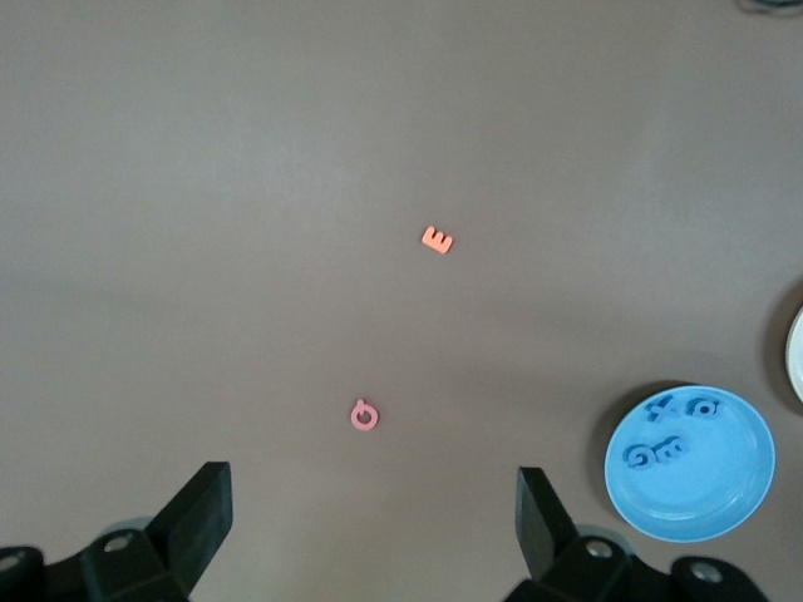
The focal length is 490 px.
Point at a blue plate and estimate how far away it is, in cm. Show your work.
Location: (703, 497)
Endpoints: (605, 464), (774, 464)
Size in pixels = 774 - 605 = 169 px
Physical size ~ 19.5 cm
Distance from the camera = focal length * physical size / size in pixels = 490 * 19.5 / 169 = 56.5 cm
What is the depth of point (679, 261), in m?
0.561
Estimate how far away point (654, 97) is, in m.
0.536
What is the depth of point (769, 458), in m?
0.566
